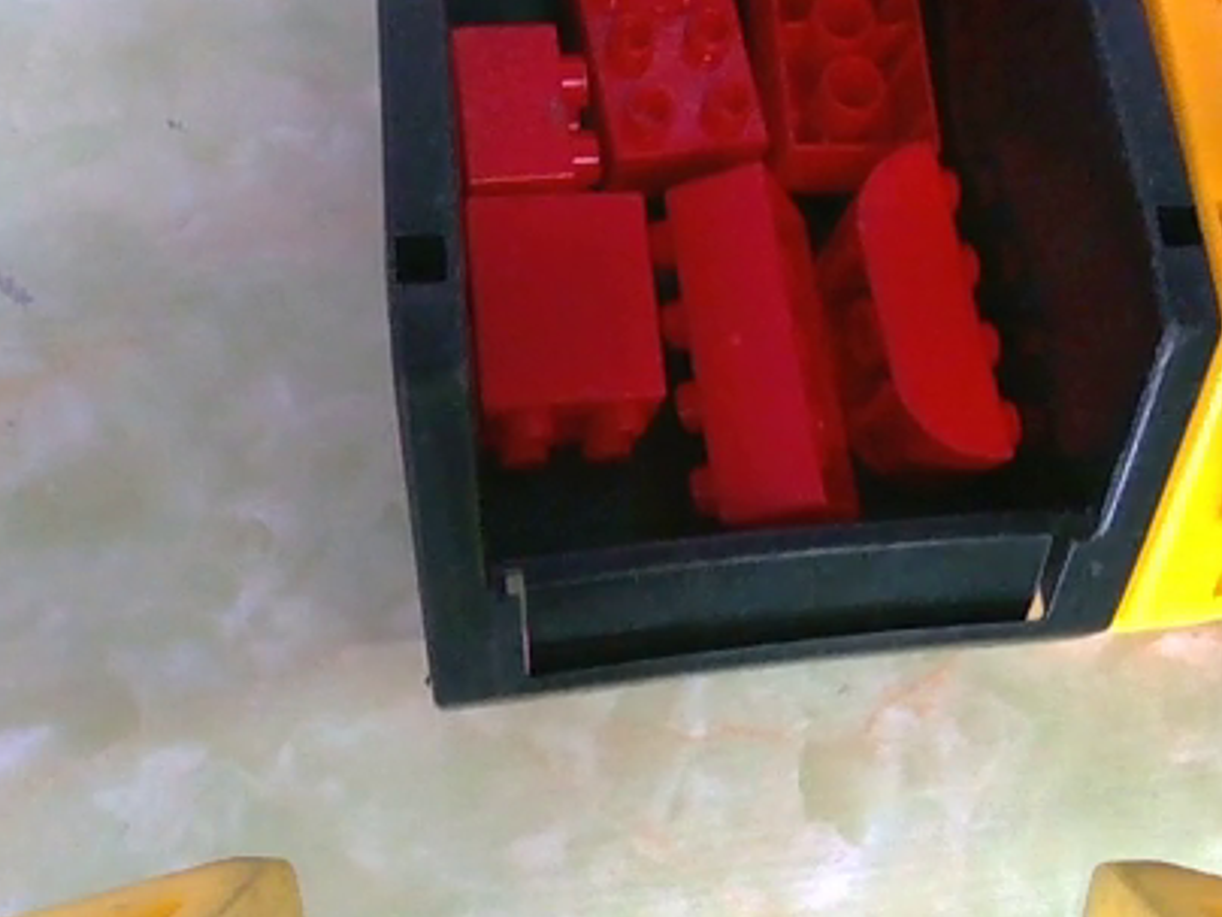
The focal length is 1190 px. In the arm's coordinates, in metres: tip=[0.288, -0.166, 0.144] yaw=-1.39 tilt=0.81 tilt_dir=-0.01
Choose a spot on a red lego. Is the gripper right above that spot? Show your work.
Red lego: pixel (682, 113)
Where the gripper would land: (553, 828)
Gap right in the image ≈ 0.016 m
Gap up in the image ≈ 0.131 m
Image right, in the arm's axes = (cos(yaw), sin(yaw)) = (cos(-1.39), sin(-1.39)) = (0.180, -0.984)
Image up, in the arm's axes = (-sin(yaw), cos(yaw)) = (0.984, 0.180)
Move = gap right * image right + gap up * image up = 0.016 * (0.180, -0.984) + 0.131 * (0.984, 0.180) = (0.132, 0.008) m
Target = tip + move = (0.288, -0.166) + (0.132, 0.008) = (0.420, -0.158) m
Length of the move = sqrt(0.132^2 + 0.008^2) = 0.132 m
Lined up (within 0.02 m)? 0.132 >= 0.02, so no
